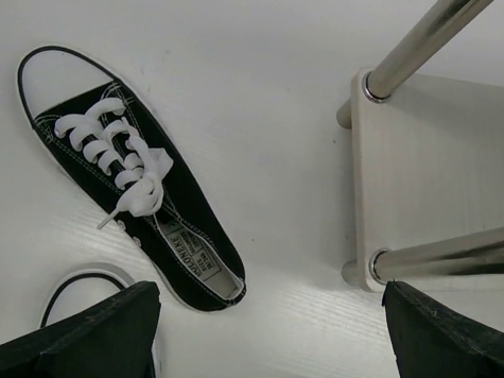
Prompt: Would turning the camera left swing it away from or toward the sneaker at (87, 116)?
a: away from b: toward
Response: b

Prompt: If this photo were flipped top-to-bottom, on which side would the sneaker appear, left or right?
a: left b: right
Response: a

